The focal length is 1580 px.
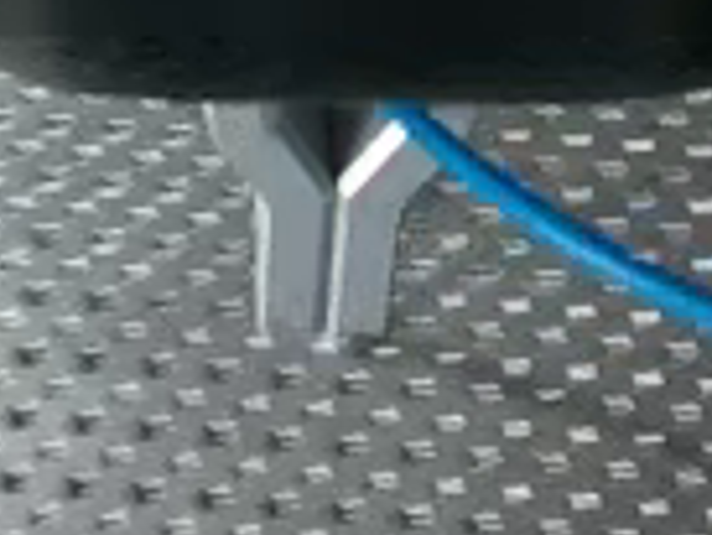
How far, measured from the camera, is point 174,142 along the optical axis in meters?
0.52

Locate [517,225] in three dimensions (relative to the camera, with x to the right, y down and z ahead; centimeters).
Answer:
(5.1, -1.3, 51.4)

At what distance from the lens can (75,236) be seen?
500mm

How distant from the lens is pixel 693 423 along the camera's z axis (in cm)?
49.6

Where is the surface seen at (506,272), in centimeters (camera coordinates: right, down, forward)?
(4.7, 0.1, 50.8)

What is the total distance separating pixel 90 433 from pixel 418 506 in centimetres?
10.1

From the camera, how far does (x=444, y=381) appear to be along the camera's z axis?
19.45 inches

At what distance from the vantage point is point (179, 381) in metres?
0.49

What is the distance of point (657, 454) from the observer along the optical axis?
0.49 metres

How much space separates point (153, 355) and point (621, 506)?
0.15 meters

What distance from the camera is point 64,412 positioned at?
48.0 centimetres

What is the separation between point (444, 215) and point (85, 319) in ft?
0.40

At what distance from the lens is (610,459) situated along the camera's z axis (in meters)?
0.49

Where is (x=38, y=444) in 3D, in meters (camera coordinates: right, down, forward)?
(-0.096, 0.054, 0.476)

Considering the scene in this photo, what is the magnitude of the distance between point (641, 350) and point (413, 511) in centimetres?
8.8

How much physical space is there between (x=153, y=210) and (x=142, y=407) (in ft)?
0.22

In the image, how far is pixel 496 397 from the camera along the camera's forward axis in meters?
0.49
